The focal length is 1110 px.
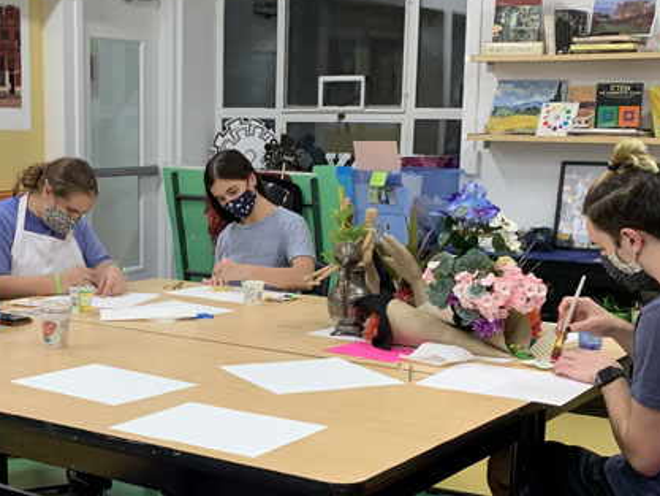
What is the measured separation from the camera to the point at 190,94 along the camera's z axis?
7.36 meters

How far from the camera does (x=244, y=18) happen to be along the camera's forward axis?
7.46 m

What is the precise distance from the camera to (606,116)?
5.80 metres

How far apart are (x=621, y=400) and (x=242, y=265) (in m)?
2.18

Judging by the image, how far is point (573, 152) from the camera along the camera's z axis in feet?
19.8

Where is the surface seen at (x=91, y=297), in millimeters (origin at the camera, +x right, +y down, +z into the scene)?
(-780, 159, 3589)

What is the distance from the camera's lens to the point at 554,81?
603 centimetres

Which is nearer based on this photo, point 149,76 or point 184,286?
point 184,286

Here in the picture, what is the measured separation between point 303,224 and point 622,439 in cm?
227

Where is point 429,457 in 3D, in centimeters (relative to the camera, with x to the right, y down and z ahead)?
(19, 39, 209)

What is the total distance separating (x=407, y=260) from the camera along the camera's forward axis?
124 inches

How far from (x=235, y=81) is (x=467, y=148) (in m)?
1.94

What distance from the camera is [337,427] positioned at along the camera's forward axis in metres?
2.24

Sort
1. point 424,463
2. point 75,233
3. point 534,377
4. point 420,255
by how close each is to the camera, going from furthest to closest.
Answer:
point 75,233, point 420,255, point 534,377, point 424,463

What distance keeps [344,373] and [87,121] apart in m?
4.26

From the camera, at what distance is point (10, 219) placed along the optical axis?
13.1ft

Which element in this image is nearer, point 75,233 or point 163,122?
point 75,233

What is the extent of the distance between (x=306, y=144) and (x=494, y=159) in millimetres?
1420

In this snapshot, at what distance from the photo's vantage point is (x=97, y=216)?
6942 millimetres

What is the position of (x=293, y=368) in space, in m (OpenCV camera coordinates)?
(-0.09, 0.30, 2.80)

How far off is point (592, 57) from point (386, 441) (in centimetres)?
398

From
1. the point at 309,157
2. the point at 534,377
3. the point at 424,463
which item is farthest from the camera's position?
the point at 309,157

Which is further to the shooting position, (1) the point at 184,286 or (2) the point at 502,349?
(1) the point at 184,286
